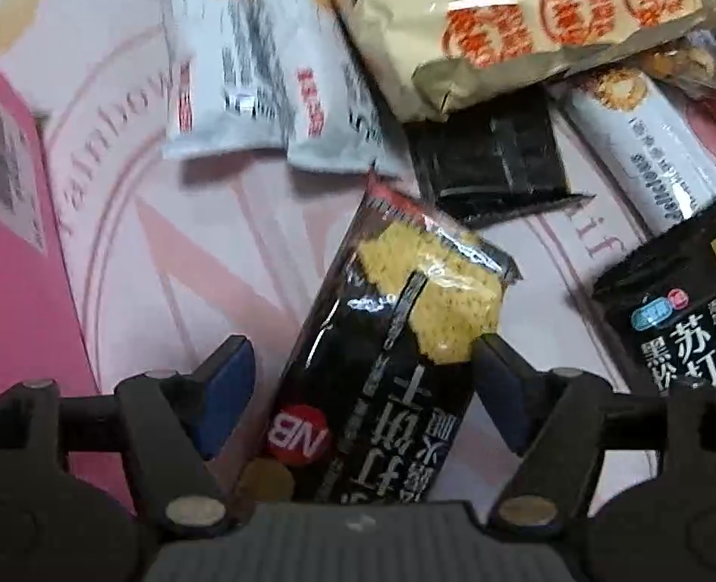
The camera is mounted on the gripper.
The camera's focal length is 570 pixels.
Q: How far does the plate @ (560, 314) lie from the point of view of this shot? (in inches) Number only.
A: not in view
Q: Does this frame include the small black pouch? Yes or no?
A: yes
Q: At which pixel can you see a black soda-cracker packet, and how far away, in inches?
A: (390, 354), 6 inches
